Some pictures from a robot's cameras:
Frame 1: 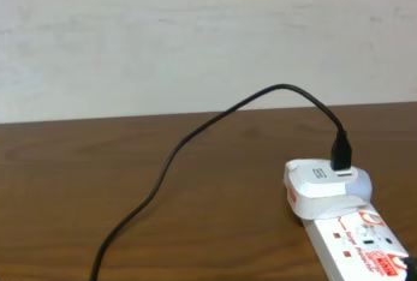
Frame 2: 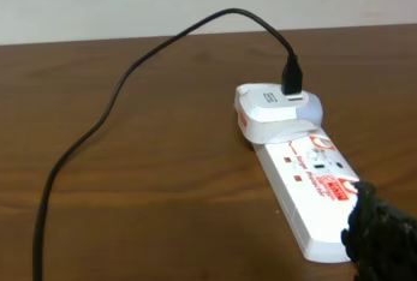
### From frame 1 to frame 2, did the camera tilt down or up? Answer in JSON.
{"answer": "down"}

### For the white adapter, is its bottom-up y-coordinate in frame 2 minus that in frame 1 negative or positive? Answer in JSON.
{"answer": "positive"}

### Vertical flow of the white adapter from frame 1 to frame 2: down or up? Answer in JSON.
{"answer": "up"}

